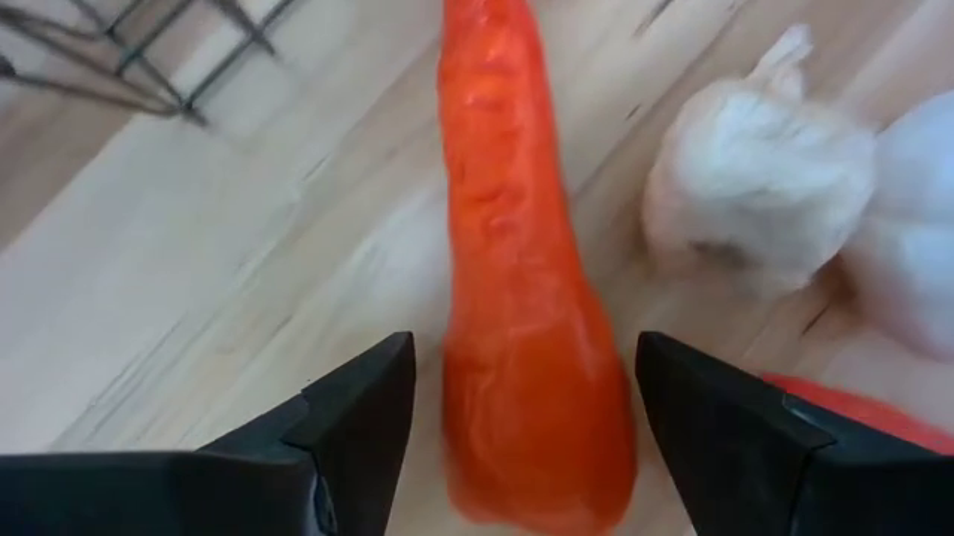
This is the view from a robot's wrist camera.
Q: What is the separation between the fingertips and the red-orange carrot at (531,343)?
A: 0.018 m.
